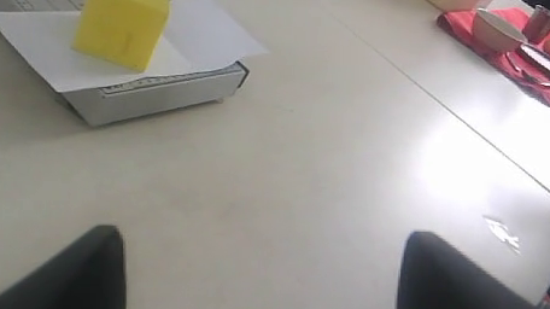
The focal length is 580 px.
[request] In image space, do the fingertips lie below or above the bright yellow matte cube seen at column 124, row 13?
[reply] In the image, the fingertips are below the bright yellow matte cube seen at column 124, row 13.
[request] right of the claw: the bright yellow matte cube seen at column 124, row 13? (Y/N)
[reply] N
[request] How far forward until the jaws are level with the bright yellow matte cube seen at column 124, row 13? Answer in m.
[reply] 0.357 metres ahead.
